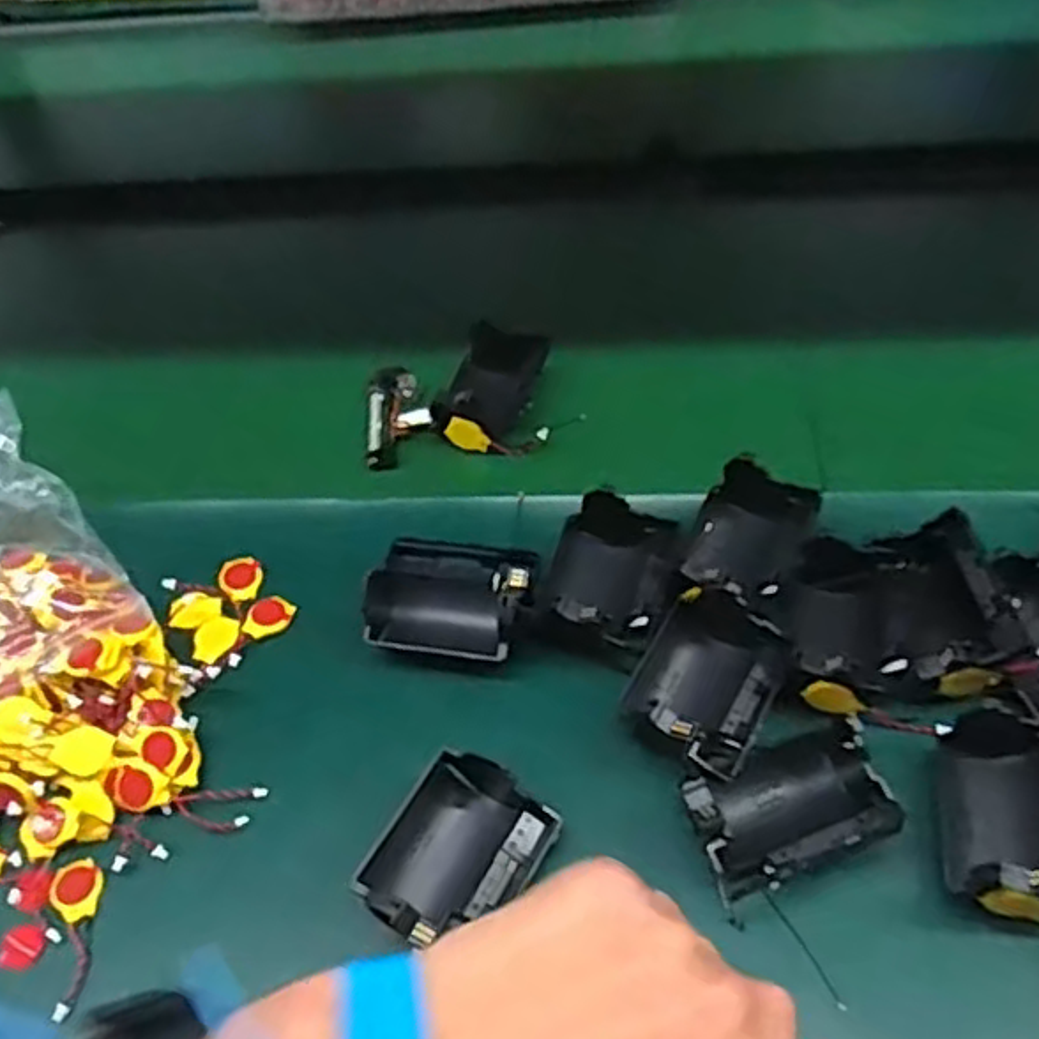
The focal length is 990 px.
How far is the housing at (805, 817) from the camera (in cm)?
37.2
